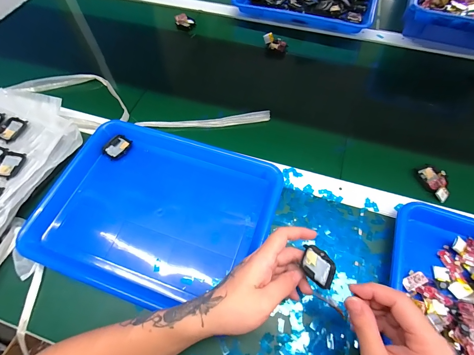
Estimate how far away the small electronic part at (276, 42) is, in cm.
59.2
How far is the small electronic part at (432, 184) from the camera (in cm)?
42.4
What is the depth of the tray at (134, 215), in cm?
40.5
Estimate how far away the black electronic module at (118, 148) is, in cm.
45.7
